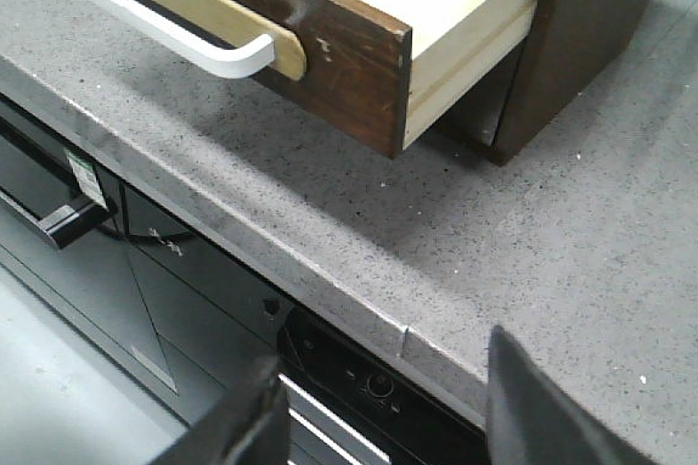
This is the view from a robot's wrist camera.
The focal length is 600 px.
How far are the tips of the gripper jaws from the white bar handle in cm?
=> 24.2 centimeters
left/right + up/down from the tool axis to the drawer at (378, 49)
I need it in cm.
=> 0.5 centimeters left / 5.2 centimeters up
The drawer at (378, 49): how far in front of the fingers, along the direction the hand points in cm?
=> 20.2 centimeters
